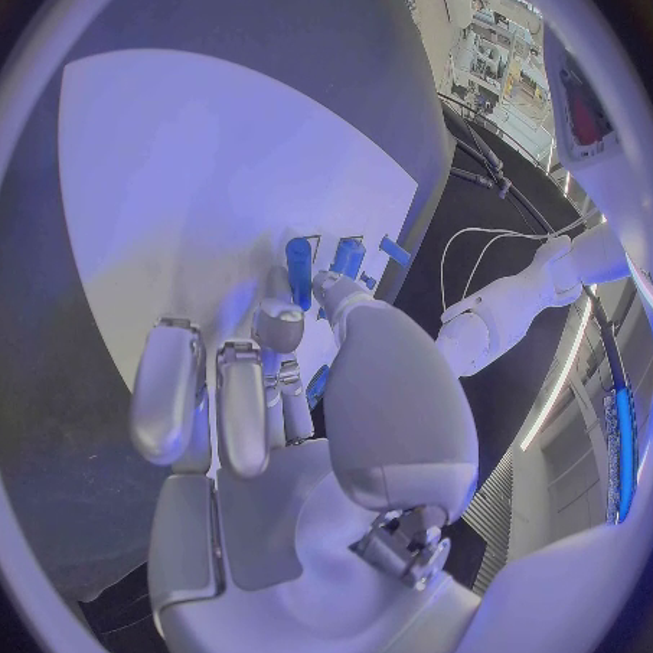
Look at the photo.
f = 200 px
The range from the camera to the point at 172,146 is 4.5cm.
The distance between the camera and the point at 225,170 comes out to 6.8cm.
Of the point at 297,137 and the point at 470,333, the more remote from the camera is the point at 470,333.
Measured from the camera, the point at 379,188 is 18.7cm away.
